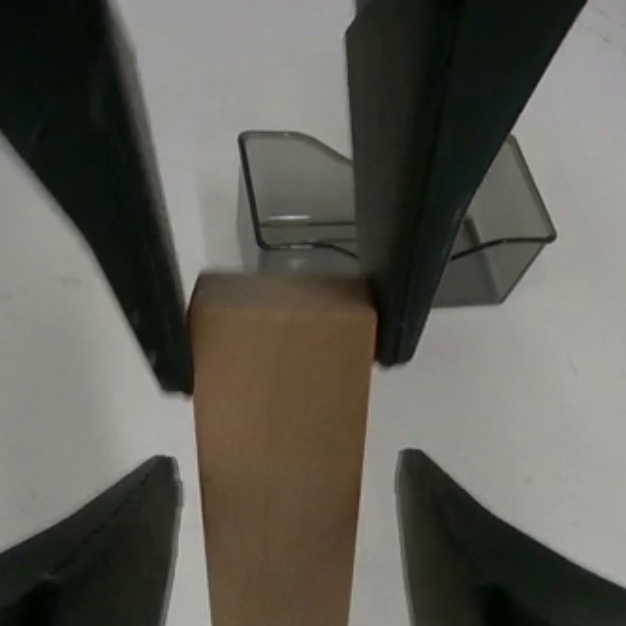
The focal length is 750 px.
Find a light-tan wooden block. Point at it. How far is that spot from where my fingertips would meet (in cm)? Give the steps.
Where the fingertips would meet: at (288, 470), depth ~ 14.9 cm
Light-tan wooden block: at (282, 341), depth ~ 12.2 cm
Ahead = object depth - fingertip depth = 12.2 - 14.9 = -2.7 cm
Right of the fingertips ~ 0.0 cm
Down from the fingertips ~ -2.5 cm
Straight-line distance = sqrt(ahead**2 + right**2 + down**2) = sqrt((-2.7)**2 + 0.0**2 + (-2.5)**2) = 3.7 cm
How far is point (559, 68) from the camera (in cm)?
57.1
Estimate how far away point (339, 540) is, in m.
0.149
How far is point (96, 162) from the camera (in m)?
0.086
